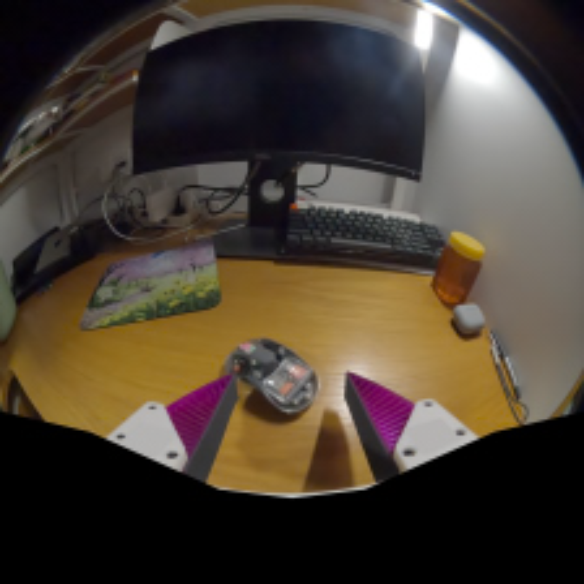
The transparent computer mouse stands 31 millimeters high.
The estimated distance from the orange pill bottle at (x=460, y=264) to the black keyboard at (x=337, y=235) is 226 millimeters.
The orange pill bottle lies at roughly 300 millimeters from the camera.
